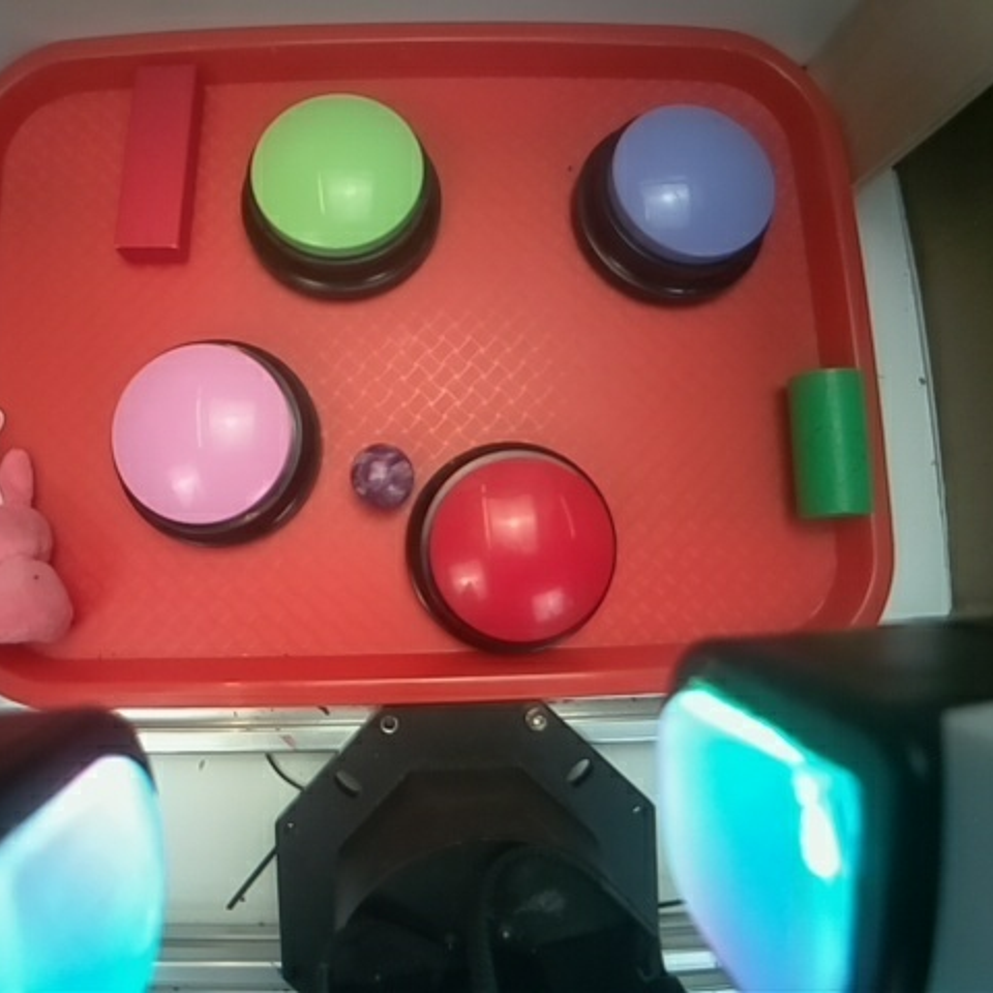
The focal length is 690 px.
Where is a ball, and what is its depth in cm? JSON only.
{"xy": [381, 476], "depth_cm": 26.9}
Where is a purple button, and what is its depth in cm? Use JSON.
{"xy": [689, 193], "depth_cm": 26.9}
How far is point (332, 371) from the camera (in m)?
0.295
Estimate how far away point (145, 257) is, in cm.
29.4
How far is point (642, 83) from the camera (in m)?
0.310
